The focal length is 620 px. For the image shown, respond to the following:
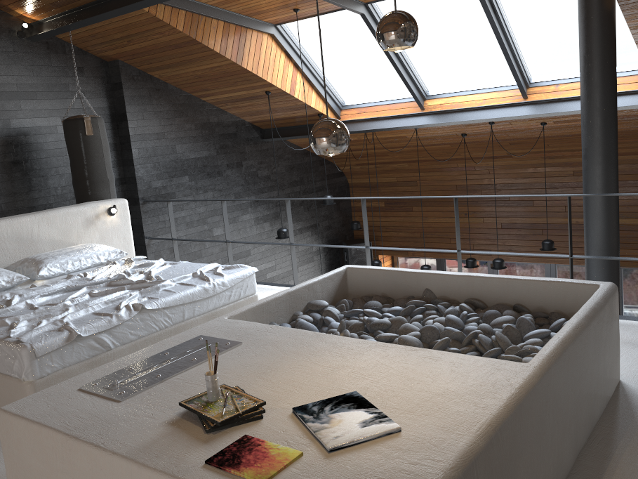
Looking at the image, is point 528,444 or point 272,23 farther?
point 272,23

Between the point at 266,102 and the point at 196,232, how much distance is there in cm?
199

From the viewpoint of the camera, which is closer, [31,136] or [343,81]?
[31,136]

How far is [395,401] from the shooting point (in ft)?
7.48

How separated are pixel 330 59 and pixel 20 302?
17.1 ft

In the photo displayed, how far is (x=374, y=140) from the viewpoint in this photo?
367 inches

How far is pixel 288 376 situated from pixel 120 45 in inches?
220

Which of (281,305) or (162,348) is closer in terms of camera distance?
(162,348)

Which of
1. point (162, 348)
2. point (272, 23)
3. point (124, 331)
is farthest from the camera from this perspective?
point (272, 23)

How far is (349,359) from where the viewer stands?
2.73m

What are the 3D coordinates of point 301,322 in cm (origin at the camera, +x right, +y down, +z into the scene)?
(-11, 50, 379)

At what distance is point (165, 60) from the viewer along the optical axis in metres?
7.27

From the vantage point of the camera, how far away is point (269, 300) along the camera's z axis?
12.6 feet

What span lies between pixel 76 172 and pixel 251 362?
14.7 feet

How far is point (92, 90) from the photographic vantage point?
7375 millimetres

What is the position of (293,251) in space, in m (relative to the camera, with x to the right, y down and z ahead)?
(-0.26, 0.12, 6.52)

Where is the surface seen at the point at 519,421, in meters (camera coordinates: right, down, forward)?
(0.71, 0.64, 2.22)

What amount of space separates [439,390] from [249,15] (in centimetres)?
585

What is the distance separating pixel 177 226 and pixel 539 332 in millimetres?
5860

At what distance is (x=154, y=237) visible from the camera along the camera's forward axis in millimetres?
7923

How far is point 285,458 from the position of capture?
1.93 meters

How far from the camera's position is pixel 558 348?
2.65 metres

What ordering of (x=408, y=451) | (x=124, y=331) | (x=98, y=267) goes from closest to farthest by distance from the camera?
(x=408, y=451) → (x=124, y=331) → (x=98, y=267)
